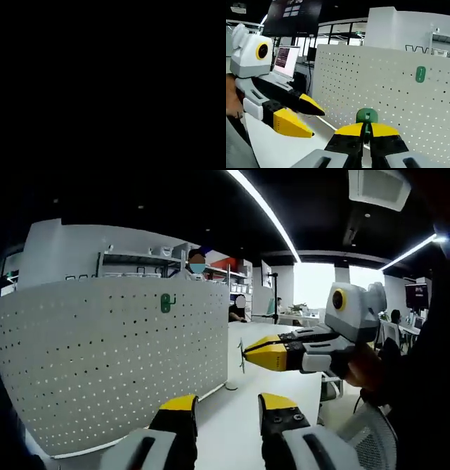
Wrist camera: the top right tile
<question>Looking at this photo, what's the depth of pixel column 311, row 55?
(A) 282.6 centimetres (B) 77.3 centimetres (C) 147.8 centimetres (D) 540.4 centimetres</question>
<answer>A</answer>
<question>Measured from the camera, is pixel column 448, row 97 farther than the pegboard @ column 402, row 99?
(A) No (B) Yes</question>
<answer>A</answer>
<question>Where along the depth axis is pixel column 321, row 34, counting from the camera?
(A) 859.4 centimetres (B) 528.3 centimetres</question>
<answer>B</answer>
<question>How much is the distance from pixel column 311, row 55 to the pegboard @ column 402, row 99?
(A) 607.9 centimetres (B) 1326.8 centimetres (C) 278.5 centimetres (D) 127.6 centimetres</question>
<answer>C</answer>
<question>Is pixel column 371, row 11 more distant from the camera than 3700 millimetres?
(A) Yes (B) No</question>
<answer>B</answer>
